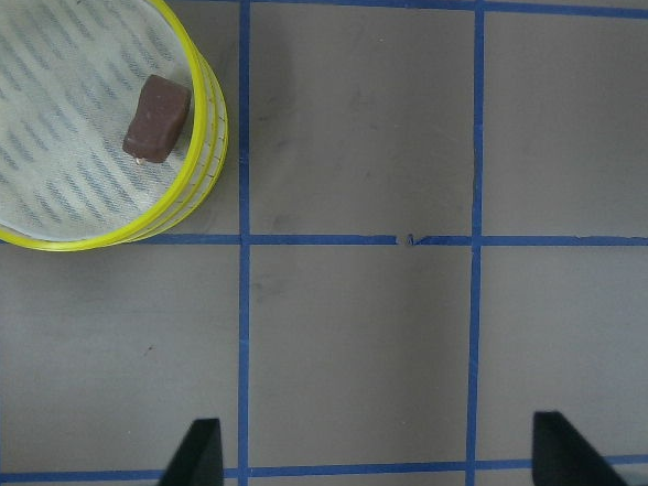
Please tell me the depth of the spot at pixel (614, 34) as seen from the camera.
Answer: approximately 515 millimetres
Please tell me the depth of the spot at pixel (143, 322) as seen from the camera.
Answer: approximately 515 millimetres
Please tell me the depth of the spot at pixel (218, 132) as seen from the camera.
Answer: approximately 462 millimetres
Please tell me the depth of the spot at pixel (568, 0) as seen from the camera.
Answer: approximately 511 millimetres
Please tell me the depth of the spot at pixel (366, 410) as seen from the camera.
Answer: approximately 532 millimetres
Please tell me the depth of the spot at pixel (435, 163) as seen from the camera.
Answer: approximately 517 millimetres
